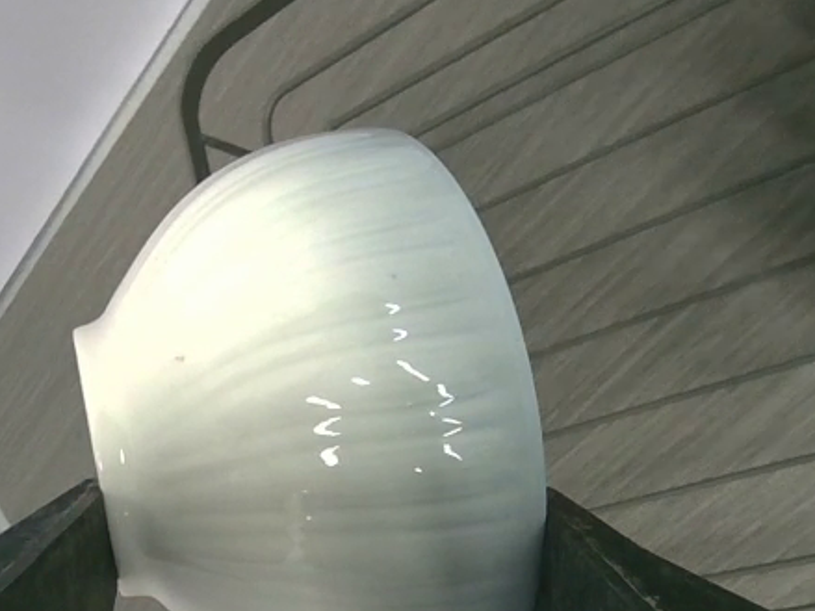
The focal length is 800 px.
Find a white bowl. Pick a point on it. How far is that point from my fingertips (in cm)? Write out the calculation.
Where the fingertips would meet: at (313, 502), depth ≈ 14.9 cm
White bowl: at (305, 372), depth ≈ 11.7 cm
Forward = object depth - fingertip depth = 11.7 - 14.9 = -3.2 cm
Right of the fingertips ≈ 0.0 cm
Down from the fingertips ≈ -2.3 cm
Distance = sqrt(forward^2 + right^2 + down^2) = sqrt((-3.2)^2 + 0.0^2 + (-2.3)^2) = 3.9 cm
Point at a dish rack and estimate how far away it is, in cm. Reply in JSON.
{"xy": [557, 58], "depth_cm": 31.4}
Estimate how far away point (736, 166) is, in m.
0.281
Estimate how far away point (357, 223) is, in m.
0.121
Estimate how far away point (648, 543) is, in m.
0.297
